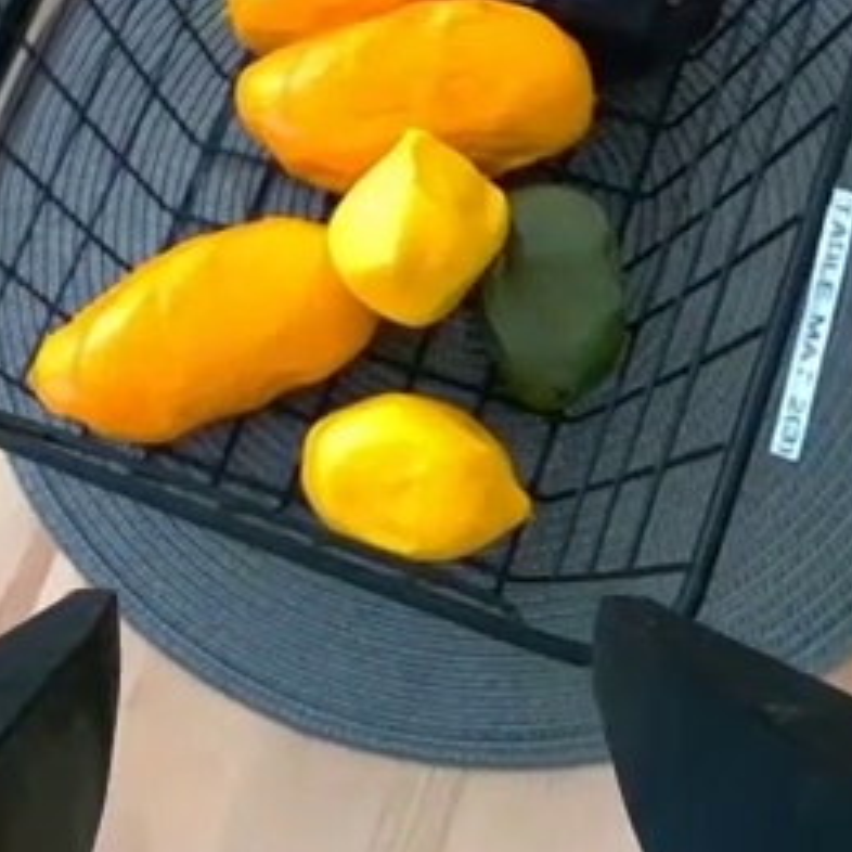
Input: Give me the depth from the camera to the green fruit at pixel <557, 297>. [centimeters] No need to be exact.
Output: 31 cm.
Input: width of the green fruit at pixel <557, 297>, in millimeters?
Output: 42 mm.
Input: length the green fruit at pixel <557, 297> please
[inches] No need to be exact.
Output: 3 in.
